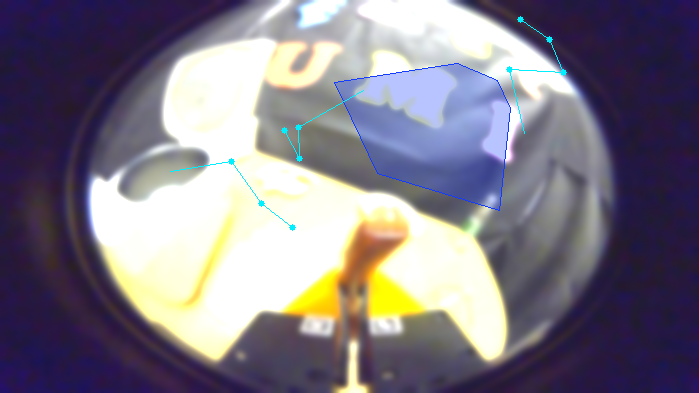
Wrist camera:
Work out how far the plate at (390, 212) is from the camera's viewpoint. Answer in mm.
Approximately 535mm.
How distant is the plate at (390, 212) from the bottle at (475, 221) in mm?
Best guess: 271mm.
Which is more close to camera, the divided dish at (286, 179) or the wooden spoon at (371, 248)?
The wooden spoon is closer to the camera.
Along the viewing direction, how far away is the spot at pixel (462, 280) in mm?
Looks like 342mm.
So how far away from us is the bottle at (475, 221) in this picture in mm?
Depth: 423mm.
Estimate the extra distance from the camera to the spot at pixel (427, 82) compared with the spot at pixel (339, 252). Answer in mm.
Depth difference is 164mm.
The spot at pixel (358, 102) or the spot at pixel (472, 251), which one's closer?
It looks like the spot at pixel (472, 251) is nearer.
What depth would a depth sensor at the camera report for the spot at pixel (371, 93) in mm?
Somewhere near 553mm.
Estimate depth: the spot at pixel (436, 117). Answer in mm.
About 558mm from the camera.
